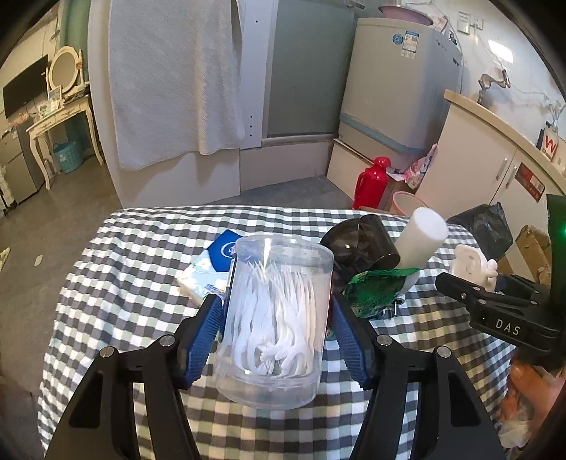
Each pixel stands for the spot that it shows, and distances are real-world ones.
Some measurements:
**Question:** How much is the distance from pixel (319, 342) to pixel (222, 222)?
**Answer:** 17.5 cm or so.

**Question:** Need depth of pixel (305, 384) from the camera.
**Answer:** Somewhere near 9.0 cm.

**Question:** I'd like to know which is nearer the camera: pixel (400, 196) or pixel (222, 222).
**Answer:** pixel (222, 222)

**Question:** Of pixel (119, 310) and pixel (293, 138), which has the smaller depth?
**Answer:** The nearer one is pixel (119, 310).

**Question:** Does pixel (319, 342) lie beyond 20 cm of the camera? (yes/no)
**Answer:** no

**Question:** distance from camera to pixel (338, 74)?
**Answer:** I'd say 87.2 cm.

